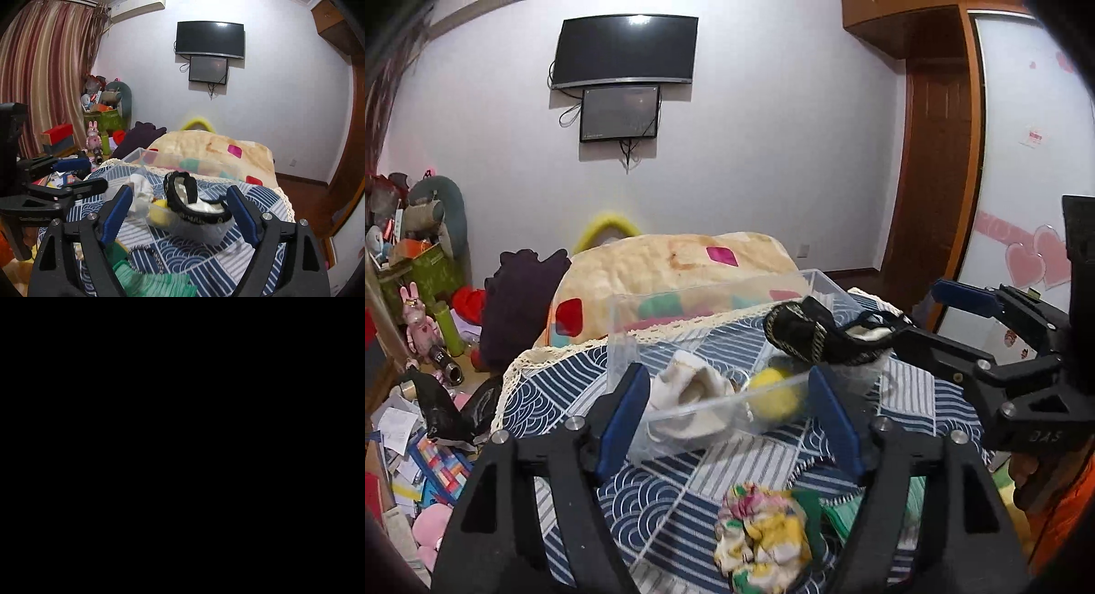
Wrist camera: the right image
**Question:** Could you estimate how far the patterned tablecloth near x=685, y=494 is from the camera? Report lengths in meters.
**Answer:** 0.183 meters.

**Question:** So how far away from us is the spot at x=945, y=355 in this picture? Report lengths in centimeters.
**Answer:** 9.1 centimeters.

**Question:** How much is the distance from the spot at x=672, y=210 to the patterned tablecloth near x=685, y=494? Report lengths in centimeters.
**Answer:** 150.3 centimeters.

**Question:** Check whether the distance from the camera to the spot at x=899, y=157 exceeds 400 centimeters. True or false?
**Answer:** False.

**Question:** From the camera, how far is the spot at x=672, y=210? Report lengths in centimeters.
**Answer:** 151.0 centimeters.

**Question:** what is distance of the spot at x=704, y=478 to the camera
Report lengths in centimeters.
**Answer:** 19.6 centimeters.

